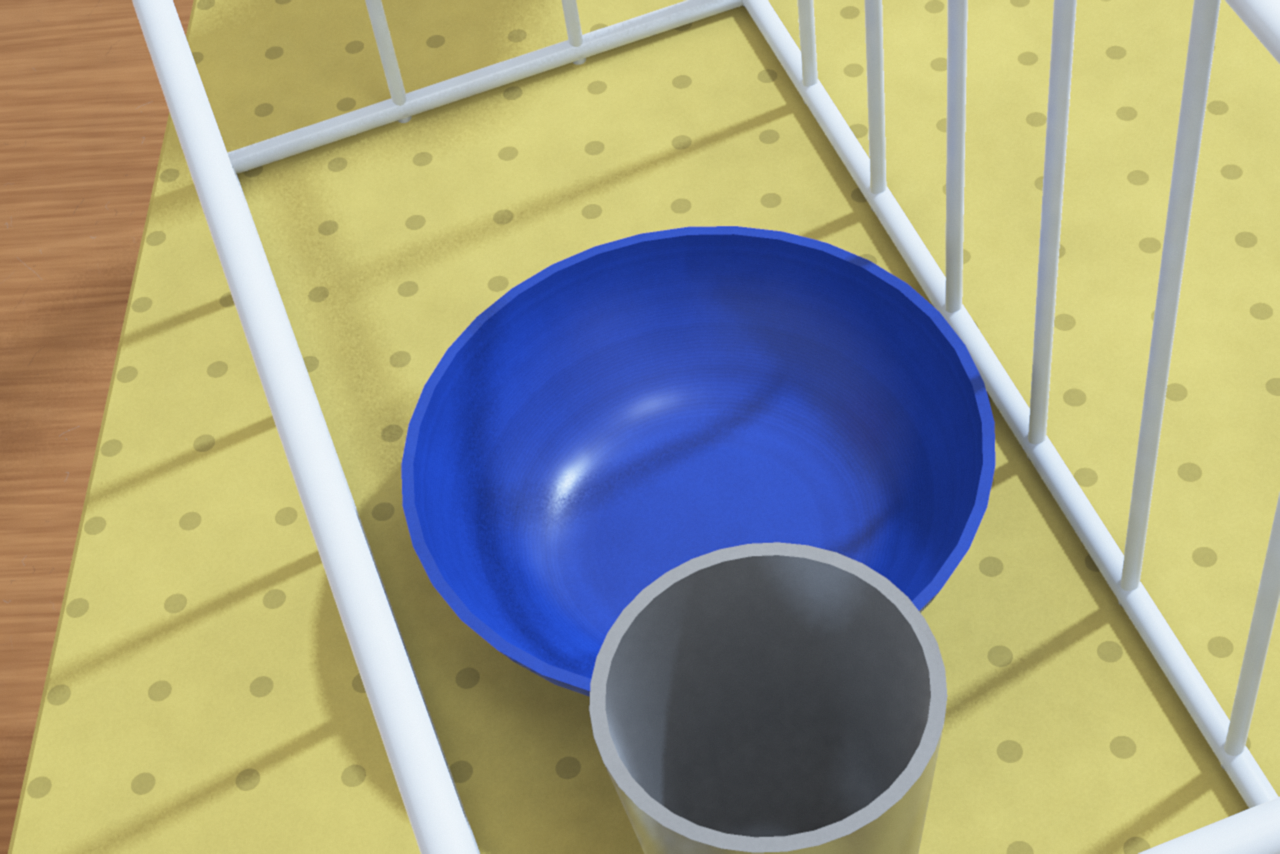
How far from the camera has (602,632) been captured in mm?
542

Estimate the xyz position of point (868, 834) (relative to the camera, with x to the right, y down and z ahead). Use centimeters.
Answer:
(4.1, 7.4, 38.8)

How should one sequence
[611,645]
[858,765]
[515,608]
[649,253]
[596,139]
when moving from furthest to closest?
[596,139], [649,253], [515,608], [858,765], [611,645]

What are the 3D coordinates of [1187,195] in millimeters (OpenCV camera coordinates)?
(107, -45, 419)

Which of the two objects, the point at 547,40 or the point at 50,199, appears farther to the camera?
the point at 50,199

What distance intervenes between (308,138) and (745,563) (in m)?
0.294

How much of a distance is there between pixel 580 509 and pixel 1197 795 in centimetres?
17.3

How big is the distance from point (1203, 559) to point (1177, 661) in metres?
0.037

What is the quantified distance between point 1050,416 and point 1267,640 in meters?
0.127

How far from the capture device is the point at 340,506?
0.317 metres

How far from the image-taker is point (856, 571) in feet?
1.368

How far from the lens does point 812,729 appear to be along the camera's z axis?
1.517 ft

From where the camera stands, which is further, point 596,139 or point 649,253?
point 596,139

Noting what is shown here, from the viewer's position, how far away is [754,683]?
1.482ft

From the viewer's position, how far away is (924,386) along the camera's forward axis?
54.9 centimetres

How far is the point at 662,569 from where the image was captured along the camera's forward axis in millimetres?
553

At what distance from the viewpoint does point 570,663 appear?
52.1cm

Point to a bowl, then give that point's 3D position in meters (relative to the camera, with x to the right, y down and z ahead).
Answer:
(688,433), at (0.013, 0.002, 0.579)
